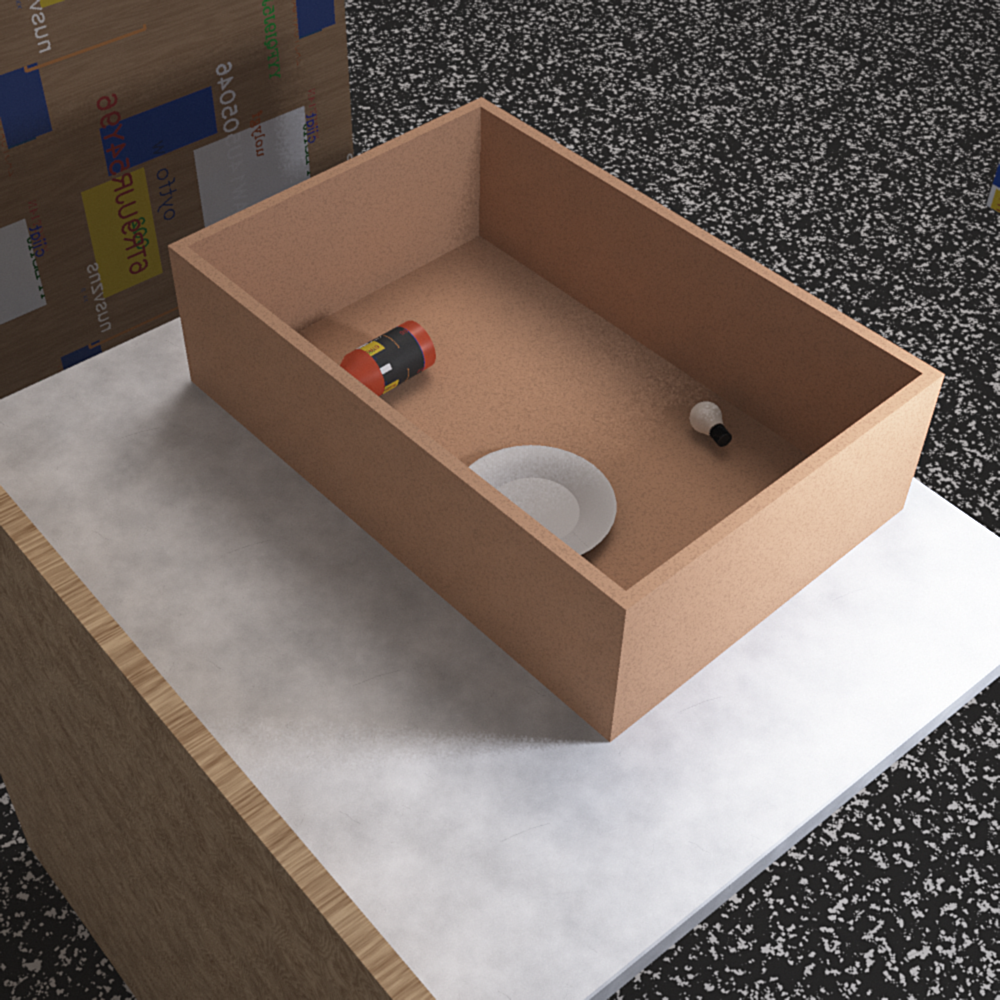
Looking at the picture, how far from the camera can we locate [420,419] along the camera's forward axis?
1.50 m

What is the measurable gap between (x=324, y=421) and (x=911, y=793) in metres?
1.13

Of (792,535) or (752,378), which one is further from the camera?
(752,378)

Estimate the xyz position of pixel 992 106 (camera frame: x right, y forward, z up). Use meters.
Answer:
(1.084, 3.314, 0.866)

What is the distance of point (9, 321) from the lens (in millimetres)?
1835

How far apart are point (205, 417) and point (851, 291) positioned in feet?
5.51

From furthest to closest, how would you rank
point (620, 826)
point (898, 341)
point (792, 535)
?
point (898, 341) > point (792, 535) > point (620, 826)

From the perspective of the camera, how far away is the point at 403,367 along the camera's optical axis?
1.51 meters

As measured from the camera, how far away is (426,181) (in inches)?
63.20

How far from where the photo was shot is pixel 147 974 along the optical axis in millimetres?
1670

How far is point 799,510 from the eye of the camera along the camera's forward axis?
49.24 inches

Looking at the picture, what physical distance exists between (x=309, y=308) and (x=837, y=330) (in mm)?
555

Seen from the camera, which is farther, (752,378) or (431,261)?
(431,261)

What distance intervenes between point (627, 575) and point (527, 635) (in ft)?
0.49

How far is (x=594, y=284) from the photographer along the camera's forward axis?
1.60 m

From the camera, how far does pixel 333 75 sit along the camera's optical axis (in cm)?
195.0

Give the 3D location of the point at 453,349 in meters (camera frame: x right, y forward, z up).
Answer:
(-0.049, 1.580, 0.158)

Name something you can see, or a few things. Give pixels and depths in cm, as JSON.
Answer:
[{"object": "bottle", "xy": [391, 357], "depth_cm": 149.8}]
